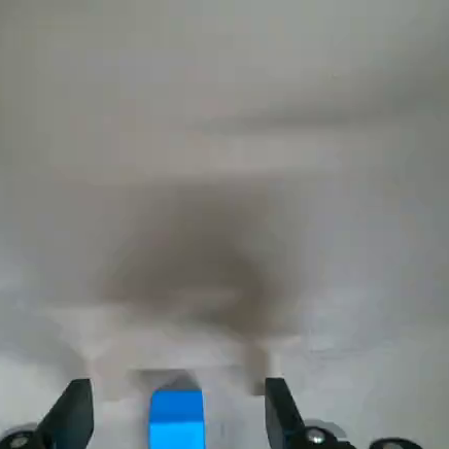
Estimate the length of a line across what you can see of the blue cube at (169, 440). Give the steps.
Physical size ≈ 2.0 cm
Opposite edges: (148, 440), (205, 440)
Size in the image = 205 - 148 = 57 px
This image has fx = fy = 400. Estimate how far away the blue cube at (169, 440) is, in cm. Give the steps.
Distance from the camera = focal length * physical size / size in the image = 400 * 2.0 / 57 = 14.0 cm
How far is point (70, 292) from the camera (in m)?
0.147
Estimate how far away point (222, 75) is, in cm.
13.3
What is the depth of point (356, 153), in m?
0.139
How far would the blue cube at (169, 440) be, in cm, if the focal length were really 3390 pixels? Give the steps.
Distance from the camera = focal length * physical size / size in the image = 3390 * 2.0 / 57 = 118.9 cm
